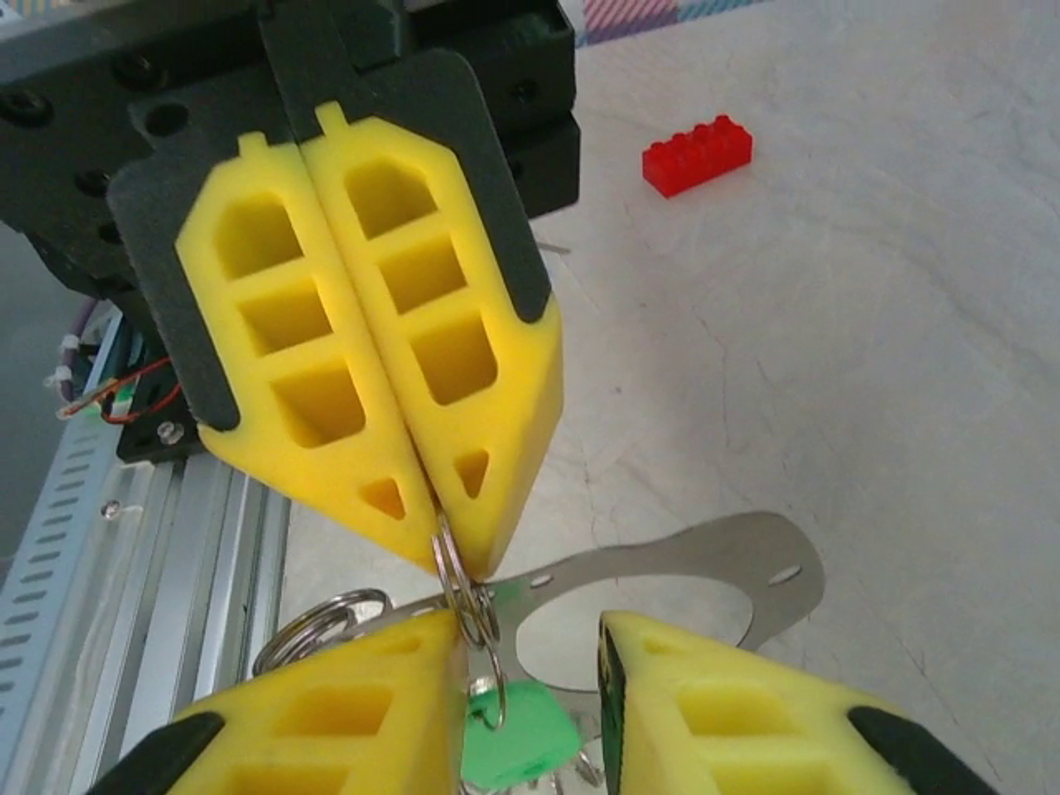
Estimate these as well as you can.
Q1. Okay, and how long is the red studded block at 679,164?
A1. 6.9 cm

Q2. Judging by the image, how wide do you think the red studded block at 679,164 is?
A2. 3.3 cm

Q3. Tell me the distance from the viewpoint to the red studded block at 679,164.
A3. 40.7 cm

